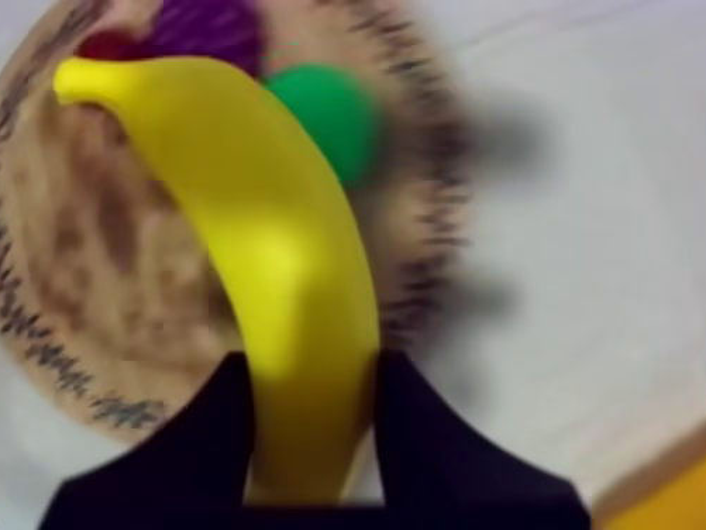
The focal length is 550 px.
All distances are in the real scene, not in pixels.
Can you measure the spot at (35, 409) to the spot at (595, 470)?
353 mm
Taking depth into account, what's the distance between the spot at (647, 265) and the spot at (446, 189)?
137 mm
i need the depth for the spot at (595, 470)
302 mm
